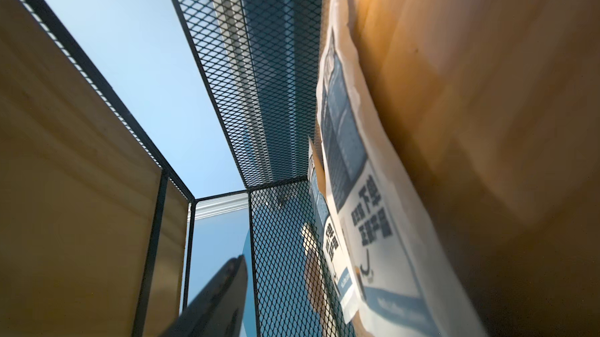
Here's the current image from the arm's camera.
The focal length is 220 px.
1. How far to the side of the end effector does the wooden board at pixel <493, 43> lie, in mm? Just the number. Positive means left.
-31
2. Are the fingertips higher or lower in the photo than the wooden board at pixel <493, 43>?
lower
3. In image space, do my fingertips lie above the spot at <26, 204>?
no
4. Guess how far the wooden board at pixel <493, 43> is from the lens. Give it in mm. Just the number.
44
